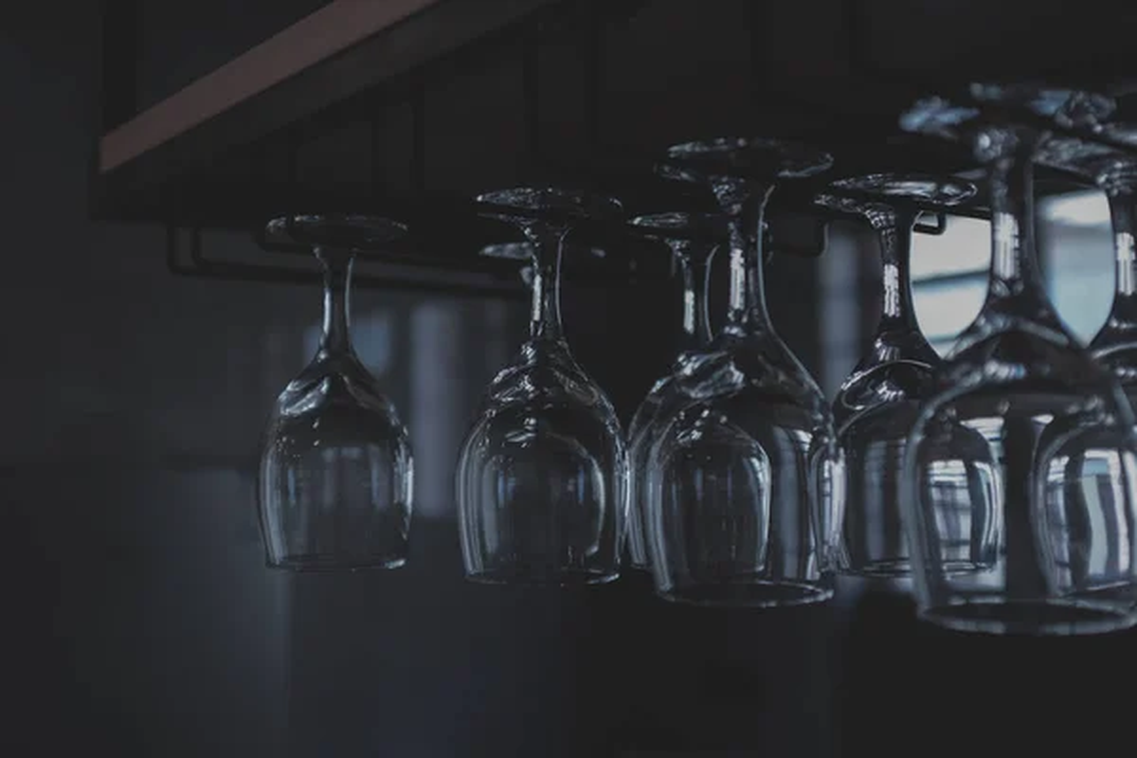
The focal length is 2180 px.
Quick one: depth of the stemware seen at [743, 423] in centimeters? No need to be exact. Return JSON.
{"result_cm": 90}
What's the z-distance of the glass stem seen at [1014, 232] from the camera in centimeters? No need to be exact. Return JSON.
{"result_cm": 81}
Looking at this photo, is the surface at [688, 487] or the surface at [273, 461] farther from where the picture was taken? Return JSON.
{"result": "surface at [273, 461]"}
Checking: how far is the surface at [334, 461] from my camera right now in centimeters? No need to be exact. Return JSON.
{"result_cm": 109}
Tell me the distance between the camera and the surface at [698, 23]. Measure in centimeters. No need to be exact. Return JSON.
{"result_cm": 97}
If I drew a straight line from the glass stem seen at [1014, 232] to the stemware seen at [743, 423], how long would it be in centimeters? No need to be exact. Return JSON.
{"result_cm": 15}
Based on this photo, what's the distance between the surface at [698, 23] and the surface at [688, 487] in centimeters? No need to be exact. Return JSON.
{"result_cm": 21}
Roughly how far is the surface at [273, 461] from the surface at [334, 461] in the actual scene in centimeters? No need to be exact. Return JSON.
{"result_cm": 3}
